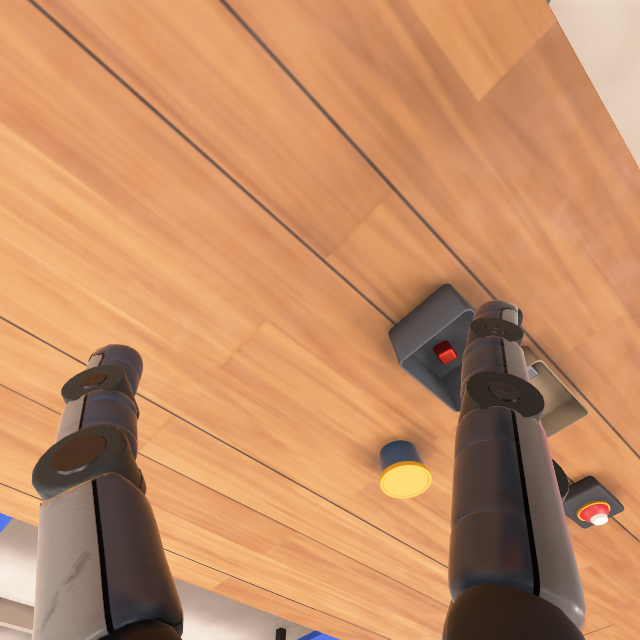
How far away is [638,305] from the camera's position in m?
0.54

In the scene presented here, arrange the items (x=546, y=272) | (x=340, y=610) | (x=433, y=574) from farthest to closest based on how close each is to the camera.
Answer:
(x=340, y=610) > (x=433, y=574) > (x=546, y=272)

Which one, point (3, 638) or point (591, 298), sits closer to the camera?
point (591, 298)

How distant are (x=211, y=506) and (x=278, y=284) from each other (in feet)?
1.80

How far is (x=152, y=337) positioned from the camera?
54.1 cm

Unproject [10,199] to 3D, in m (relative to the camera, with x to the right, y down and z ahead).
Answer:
(-0.390, -0.152, 0.437)

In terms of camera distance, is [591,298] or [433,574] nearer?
[591,298]

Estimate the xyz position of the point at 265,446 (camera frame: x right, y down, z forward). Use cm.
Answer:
(-10.5, 24.3, 66.6)

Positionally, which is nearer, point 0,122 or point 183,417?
point 0,122

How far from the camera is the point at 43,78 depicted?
0.38 m

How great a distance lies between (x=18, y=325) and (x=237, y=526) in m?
0.60

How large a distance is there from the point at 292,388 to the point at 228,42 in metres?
0.47

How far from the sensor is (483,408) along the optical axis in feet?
0.23

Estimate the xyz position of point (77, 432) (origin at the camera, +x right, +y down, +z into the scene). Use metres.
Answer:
(-0.054, 0.025, 0.078)

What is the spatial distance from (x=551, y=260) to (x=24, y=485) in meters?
1.04

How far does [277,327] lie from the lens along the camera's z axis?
0.54 m

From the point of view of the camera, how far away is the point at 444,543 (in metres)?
0.85

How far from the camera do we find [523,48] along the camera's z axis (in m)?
0.38

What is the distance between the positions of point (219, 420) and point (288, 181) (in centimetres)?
43.0

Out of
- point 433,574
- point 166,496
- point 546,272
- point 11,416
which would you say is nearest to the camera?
point 546,272

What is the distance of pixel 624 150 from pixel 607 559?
1032 mm

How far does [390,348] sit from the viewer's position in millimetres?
563

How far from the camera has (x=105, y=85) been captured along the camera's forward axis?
0.38 meters
